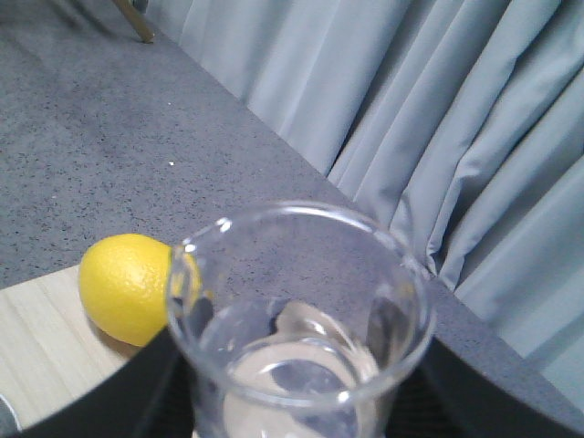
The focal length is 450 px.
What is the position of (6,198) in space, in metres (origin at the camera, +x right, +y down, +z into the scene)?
(-0.243, -0.009, 0.380)

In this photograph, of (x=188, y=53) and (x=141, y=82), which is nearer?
(x=141, y=82)

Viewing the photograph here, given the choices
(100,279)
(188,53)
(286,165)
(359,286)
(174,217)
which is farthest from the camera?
(188,53)

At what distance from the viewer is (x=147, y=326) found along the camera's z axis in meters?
0.273

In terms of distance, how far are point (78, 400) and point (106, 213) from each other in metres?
0.374

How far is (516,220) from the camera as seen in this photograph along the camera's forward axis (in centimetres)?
49.8

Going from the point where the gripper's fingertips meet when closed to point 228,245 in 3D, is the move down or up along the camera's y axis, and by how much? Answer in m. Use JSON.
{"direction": "up", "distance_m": 0.024}

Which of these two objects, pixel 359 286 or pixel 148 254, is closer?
pixel 359 286

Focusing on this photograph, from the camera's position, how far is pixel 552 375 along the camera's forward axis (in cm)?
52.2

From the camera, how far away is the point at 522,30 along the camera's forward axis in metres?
0.441

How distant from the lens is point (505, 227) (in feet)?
1.657

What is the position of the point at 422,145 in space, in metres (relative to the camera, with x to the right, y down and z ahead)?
(0.159, -0.080, 0.559)

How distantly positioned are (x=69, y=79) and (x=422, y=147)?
44.8 centimetres

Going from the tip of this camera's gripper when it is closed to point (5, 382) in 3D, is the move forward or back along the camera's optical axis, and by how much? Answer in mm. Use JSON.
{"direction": "forward", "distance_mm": 138}

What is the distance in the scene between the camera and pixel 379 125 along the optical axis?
0.572 metres

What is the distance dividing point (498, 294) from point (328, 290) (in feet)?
1.590

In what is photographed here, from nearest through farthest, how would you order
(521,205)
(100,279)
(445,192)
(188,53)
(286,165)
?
(100,279) → (521,205) → (445,192) → (286,165) → (188,53)

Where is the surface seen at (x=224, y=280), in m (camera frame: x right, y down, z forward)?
(-0.015, 0.015, 0.095)

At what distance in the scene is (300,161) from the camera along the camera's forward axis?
0.656 metres

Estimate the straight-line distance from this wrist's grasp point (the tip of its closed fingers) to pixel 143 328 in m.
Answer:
0.186

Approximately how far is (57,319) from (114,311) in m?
0.055

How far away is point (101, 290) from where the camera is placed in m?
0.274

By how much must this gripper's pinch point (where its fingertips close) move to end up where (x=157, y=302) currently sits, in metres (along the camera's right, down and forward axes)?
(-0.084, 0.025, 0.155)

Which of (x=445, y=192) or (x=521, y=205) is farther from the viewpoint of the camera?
(x=445, y=192)

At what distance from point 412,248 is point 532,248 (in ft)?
0.465

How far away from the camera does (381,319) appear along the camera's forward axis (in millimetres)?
93

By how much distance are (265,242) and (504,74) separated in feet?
1.449
